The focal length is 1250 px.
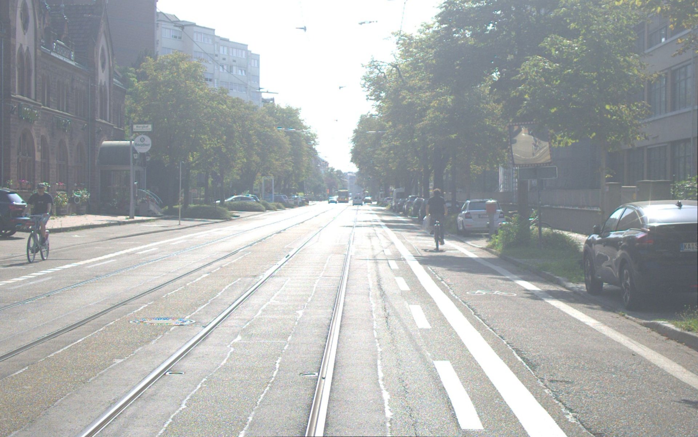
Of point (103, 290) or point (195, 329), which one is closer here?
point (195, 329)

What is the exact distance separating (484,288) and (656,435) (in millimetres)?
12384

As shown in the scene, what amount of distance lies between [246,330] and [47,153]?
1787 inches

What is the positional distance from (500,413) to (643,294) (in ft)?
30.5

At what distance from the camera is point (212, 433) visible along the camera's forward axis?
8.02m

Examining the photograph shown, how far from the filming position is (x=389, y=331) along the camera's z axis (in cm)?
1399

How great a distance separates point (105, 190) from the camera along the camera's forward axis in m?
70.5

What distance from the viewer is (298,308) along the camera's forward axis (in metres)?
16.6

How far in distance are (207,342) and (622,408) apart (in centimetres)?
518

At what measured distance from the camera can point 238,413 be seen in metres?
8.58

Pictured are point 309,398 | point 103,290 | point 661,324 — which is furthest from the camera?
point 103,290

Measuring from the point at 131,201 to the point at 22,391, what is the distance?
203 feet

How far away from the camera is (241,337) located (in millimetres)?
13202

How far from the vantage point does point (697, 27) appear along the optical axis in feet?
47.0

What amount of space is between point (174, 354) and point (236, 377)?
153 centimetres

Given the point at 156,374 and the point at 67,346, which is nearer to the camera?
the point at 156,374

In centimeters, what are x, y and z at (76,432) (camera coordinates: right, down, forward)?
(-173, 139, 796)

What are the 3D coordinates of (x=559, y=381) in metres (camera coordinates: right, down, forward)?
(1.80, 1.41, 10.52)

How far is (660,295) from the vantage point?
1753 centimetres

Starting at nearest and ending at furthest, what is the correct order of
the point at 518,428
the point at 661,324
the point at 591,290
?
1. the point at 518,428
2. the point at 661,324
3. the point at 591,290

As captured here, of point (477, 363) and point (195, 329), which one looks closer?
point (477, 363)

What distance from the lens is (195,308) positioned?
1642 centimetres

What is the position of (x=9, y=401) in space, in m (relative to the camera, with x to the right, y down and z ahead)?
(-2.46, 1.35, 9.09)
